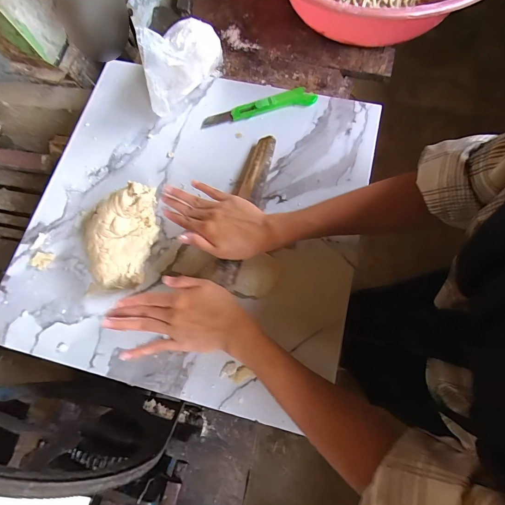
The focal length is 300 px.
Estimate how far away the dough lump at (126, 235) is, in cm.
42.3
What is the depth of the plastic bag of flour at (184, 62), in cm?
47.0
